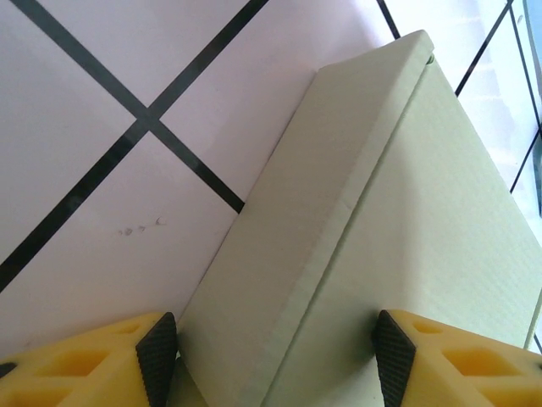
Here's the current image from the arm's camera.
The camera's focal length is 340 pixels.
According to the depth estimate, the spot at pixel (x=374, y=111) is 84 millimetres from the camera.
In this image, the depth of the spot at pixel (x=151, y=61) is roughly 86 millimetres.
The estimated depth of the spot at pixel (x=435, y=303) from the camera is 107 millimetres.
